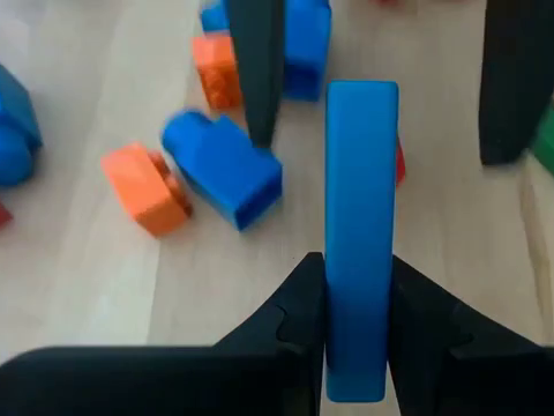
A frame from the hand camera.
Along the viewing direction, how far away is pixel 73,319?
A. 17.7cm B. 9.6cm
A.

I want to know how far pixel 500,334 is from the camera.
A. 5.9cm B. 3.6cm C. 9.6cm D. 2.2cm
A.

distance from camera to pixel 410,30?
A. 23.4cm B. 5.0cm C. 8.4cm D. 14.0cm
A.

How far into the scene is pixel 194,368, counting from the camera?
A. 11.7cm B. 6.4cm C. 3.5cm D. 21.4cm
C.

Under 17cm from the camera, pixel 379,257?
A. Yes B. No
A.

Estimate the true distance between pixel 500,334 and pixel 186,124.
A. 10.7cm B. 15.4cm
B.

